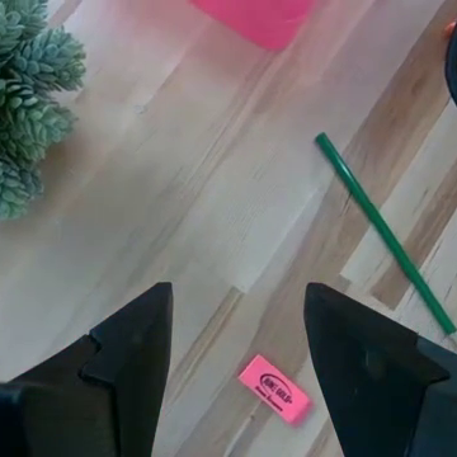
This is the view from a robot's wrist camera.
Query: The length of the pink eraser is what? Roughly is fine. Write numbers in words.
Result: fifty millimetres
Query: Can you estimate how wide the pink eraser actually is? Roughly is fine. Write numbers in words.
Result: twenty-one millimetres
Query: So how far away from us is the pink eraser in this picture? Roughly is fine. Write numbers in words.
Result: two hundred sixty-six millimetres
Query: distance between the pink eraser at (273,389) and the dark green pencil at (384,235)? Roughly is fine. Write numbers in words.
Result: one hundred twenty-eight millimetres
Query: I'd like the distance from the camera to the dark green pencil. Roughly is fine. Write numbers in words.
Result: two hundred eighty-two millimetres
